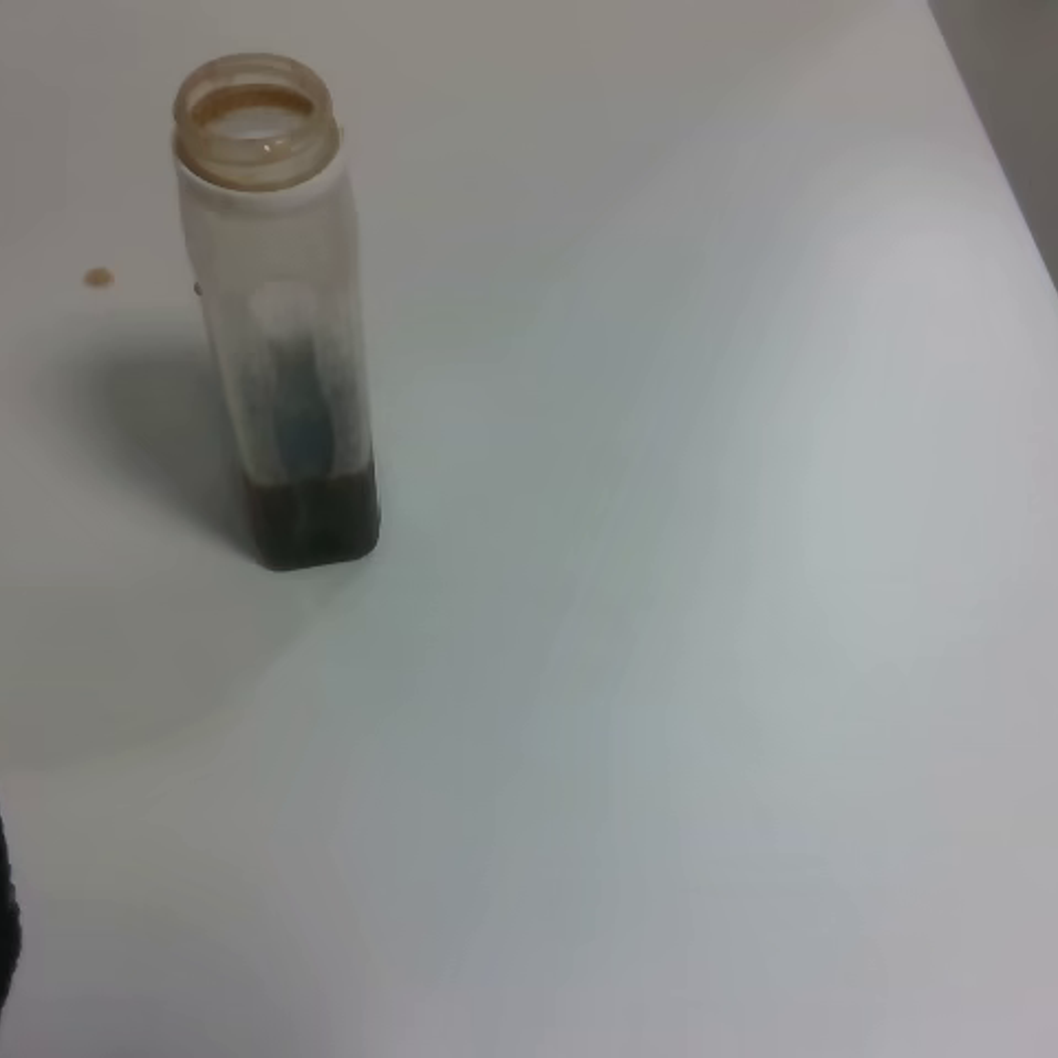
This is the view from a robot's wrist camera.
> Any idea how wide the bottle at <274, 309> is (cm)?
About 3.9 cm across.
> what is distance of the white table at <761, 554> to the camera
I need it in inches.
I'd estimate 16.9 in.
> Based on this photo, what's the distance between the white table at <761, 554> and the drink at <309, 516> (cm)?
It's about 14.3 cm.
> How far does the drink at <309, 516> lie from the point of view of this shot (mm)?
The depth is 388 mm.
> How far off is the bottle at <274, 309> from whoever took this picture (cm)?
Approximately 32.4 cm.
